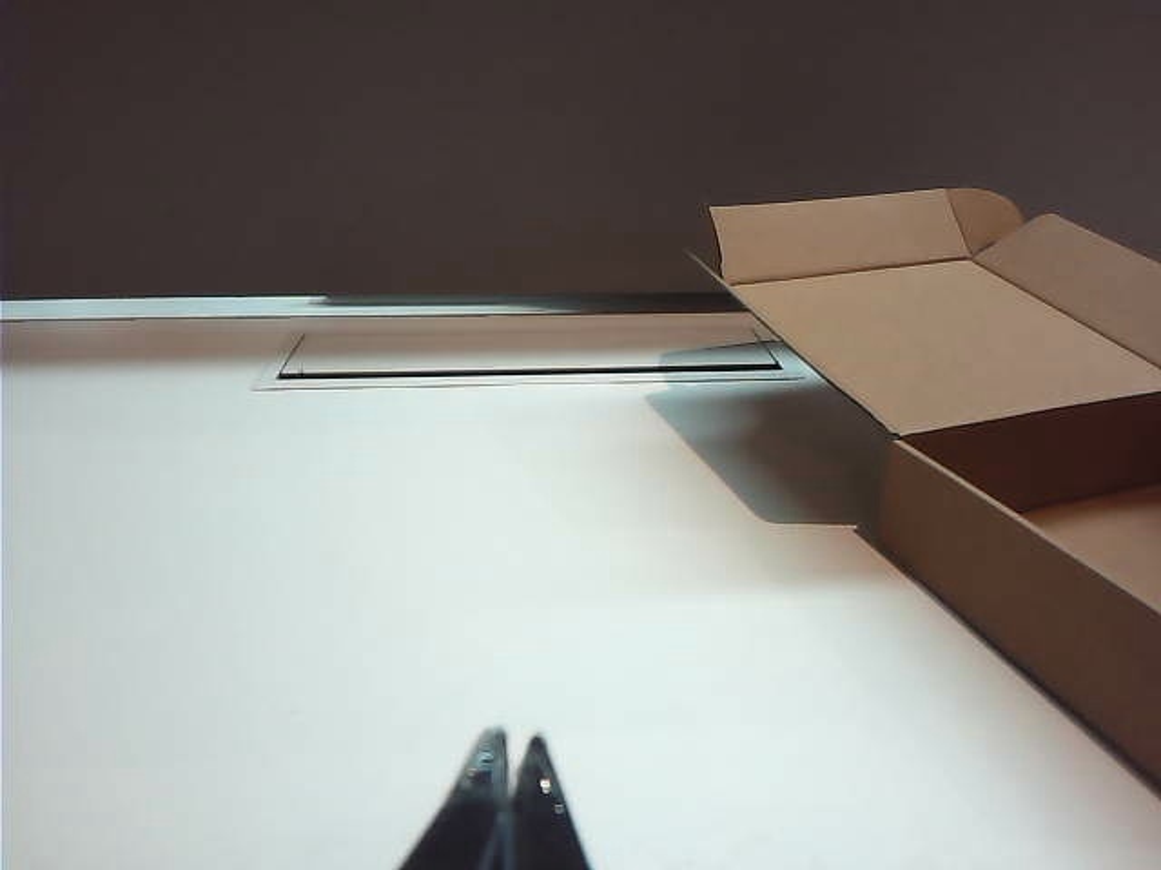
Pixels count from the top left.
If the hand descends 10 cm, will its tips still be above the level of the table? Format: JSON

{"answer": true}

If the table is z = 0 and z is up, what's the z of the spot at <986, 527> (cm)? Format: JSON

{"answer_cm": 4.9}

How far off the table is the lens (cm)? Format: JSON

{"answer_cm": 24.2}

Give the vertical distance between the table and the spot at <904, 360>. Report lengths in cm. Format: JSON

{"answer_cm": 6.2}

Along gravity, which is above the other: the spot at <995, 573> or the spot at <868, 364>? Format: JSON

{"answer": "spot at <868, 364>"}

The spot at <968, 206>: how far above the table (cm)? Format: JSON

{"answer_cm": 11.6}

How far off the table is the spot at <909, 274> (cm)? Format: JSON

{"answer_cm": 7.8}

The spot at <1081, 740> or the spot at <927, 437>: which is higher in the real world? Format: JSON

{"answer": "spot at <927, 437>"}

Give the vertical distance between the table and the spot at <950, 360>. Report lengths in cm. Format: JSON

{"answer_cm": 6.1}

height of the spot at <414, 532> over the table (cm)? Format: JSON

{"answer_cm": 0.0}

